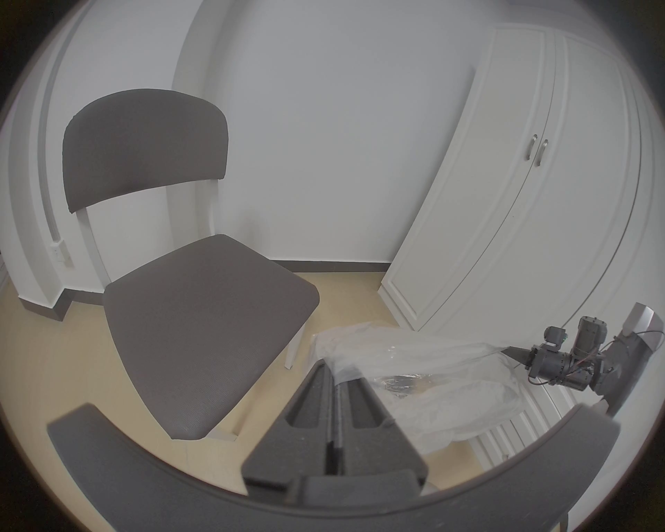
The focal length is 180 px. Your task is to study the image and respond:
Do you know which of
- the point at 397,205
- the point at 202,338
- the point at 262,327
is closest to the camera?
the point at 202,338

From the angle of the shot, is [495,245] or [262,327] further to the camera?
[495,245]

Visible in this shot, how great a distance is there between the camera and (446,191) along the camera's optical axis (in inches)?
27.71

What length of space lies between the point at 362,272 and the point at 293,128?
1.017 m

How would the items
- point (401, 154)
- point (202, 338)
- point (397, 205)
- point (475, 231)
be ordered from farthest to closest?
point (397, 205), point (401, 154), point (475, 231), point (202, 338)

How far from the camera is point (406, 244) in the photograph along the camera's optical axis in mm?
947

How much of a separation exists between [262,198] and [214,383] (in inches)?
29.94

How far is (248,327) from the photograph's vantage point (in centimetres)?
28.5

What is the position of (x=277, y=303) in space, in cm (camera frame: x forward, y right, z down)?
(34.9, -11.2, 7.6)

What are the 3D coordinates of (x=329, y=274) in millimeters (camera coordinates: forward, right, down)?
(1204, -26, 50)

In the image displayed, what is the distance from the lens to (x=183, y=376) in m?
0.178

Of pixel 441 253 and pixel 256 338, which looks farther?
pixel 441 253

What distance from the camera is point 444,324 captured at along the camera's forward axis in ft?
2.348

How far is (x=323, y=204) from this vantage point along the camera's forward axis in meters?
0.887

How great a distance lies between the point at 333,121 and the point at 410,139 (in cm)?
43.4

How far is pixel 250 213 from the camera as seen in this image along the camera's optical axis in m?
0.786

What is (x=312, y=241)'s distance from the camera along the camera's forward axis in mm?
1012

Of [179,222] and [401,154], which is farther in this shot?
[401,154]

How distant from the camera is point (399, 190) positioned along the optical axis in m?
0.972

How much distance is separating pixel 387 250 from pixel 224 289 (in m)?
1.141

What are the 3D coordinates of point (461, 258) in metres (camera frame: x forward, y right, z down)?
(0.656, 0.544, -0.033)

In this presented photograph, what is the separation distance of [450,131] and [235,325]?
1365 mm

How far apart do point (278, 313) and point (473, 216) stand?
78.9 cm
